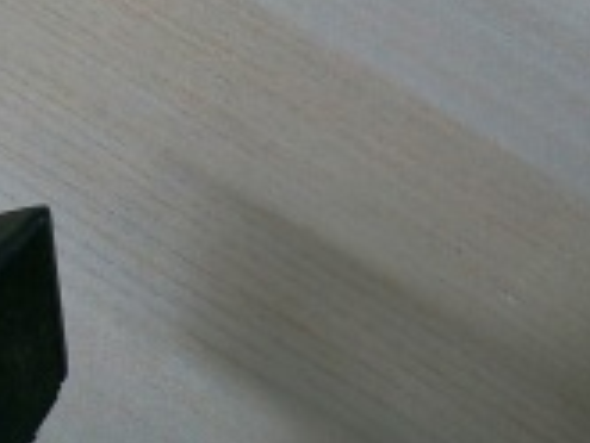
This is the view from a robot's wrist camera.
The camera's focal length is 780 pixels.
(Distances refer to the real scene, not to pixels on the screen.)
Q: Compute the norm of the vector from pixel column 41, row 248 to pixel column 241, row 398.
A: around 4.6 cm
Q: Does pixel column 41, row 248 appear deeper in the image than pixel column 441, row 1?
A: no
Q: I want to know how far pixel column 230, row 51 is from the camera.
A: around 12.2 cm
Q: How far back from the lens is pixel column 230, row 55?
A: around 12.2 cm
